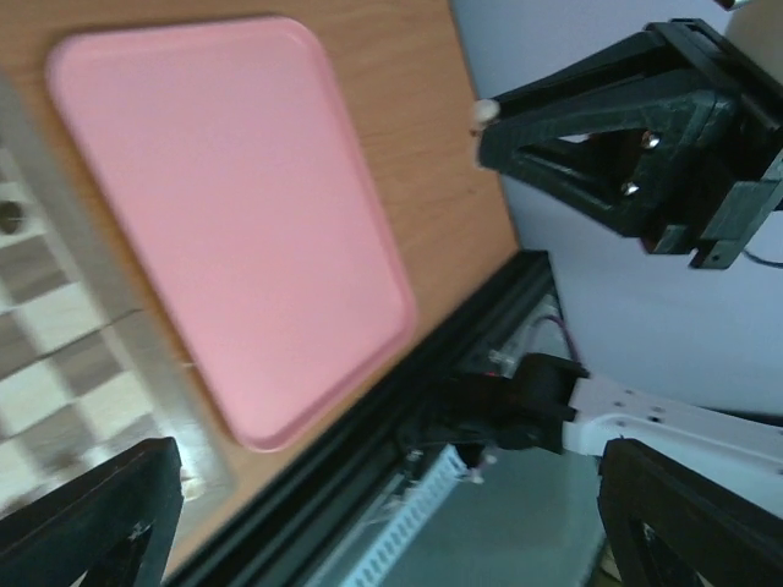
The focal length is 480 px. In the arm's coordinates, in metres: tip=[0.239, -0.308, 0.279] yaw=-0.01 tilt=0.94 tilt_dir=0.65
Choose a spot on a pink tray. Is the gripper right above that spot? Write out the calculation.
Pink tray: pixel (213, 131)
Going straight down, the gripper lands at: (68, 385)
Gap right in the image ≈ 0.087 m
Gap up in the image ≈ 0.177 m
Image right, in the arm's axes = (cos(yaw), sin(yaw)) = (cos(-0.01), sin(-0.01)) = (1.000, -0.010)
Image up, in the arm's axes = (-sin(yaw), cos(yaw)) = (0.010, 1.000)
Move = gap right × image right + gap up × image up = 0.087 × (1.000, -0.010) + 0.177 × (0.010, 1.000) = (0.089, 0.176) m
Goal = tip + move = (0.239, -0.308) + (0.089, 0.176) = (0.328, -0.132) m
Length of the move = √(0.089² + 0.176²) = 0.197 m
Lined up (within 0.02 m)? 0.197 ≥ 0.02, so no
